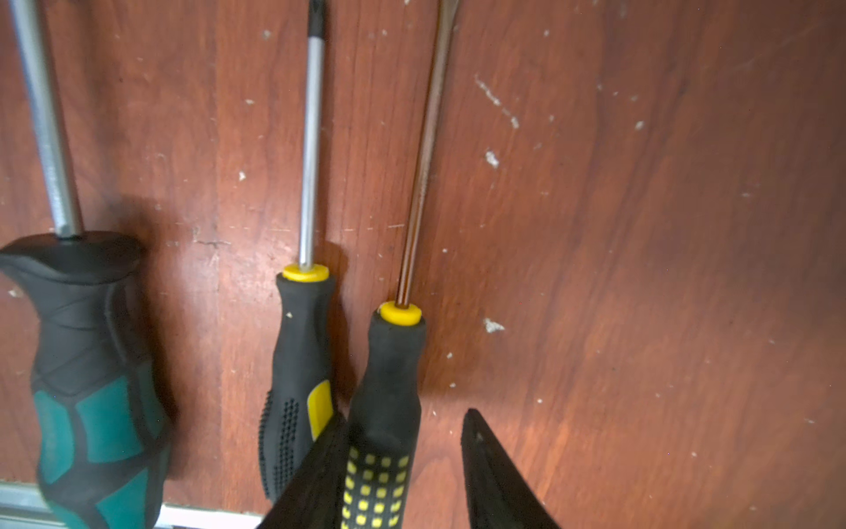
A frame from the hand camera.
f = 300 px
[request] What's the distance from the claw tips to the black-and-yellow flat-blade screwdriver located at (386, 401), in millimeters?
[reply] 12
